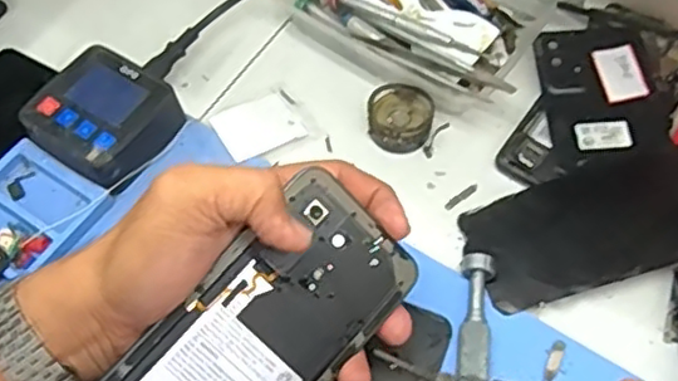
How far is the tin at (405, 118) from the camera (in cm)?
46.1
